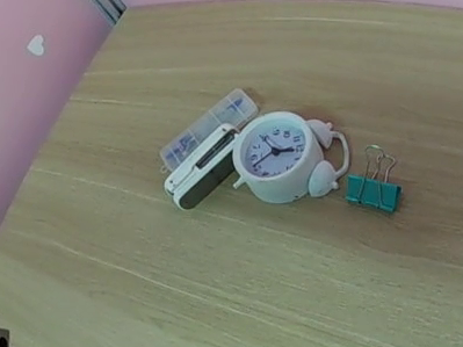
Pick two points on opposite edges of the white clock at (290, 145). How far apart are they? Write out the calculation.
True span ≈ 9.0 cm
Edge pixels: (290, 113), (290, 201)
Span in the image = 201 - 113 = 88 px
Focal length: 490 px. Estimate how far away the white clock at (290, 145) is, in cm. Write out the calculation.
Depth = focal length * true span / span in the image = 490 * 9.0 / 88 = 50.1 cm
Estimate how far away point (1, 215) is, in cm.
76.3
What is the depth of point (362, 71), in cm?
52.9
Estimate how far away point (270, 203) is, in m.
0.50
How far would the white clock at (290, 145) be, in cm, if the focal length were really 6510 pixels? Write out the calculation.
Depth = focal length * true span / span in the image = 6510 * 9.0 / 88 = 665.8 cm
